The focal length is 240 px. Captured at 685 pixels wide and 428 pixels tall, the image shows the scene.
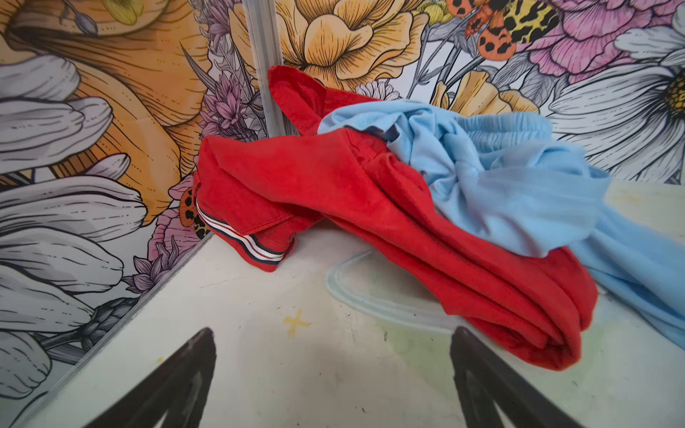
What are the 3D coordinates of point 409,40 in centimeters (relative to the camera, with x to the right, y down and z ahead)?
(11.7, -24.6, 37.9)

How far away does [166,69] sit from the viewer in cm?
28.3

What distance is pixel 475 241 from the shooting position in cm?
14.7

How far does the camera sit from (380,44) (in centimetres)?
39.4

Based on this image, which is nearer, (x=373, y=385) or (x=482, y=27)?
(x=373, y=385)

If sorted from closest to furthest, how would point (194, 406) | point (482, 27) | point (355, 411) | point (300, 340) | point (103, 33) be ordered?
point (194, 406)
point (355, 411)
point (300, 340)
point (103, 33)
point (482, 27)

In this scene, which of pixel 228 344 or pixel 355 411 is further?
pixel 228 344

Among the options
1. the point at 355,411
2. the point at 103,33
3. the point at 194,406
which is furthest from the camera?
the point at 103,33

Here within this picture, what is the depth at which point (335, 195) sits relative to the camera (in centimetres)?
16.6

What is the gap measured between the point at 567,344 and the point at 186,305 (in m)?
0.298

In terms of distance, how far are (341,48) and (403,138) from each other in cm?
29.4

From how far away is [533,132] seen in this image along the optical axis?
187 millimetres

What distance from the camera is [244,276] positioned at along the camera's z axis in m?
0.256

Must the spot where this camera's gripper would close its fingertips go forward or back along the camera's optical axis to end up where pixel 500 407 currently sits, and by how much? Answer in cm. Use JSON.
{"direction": "back", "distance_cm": 2.5}

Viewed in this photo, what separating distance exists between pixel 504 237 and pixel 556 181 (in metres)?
0.039

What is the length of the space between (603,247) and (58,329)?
488 mm

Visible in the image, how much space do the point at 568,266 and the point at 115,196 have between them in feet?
1.305

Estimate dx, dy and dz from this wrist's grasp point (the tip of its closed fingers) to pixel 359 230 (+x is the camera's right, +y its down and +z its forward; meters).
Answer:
(0.019, -0.034, 0.083)

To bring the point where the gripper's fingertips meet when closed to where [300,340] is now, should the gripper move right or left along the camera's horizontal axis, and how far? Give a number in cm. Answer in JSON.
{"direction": "left", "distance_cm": 2.8}

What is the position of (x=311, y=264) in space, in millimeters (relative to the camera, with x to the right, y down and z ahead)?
(-25, 59, 264)

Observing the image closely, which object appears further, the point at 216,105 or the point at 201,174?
the point at 216,105

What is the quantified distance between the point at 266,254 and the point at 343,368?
0.120 metres

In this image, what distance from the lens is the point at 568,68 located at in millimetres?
337

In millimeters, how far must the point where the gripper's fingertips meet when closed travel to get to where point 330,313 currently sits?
131

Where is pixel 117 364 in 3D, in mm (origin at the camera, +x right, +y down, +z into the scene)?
(-175, 120, 193)

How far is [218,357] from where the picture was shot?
19.3 centimetres

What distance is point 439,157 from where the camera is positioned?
0.641 feet
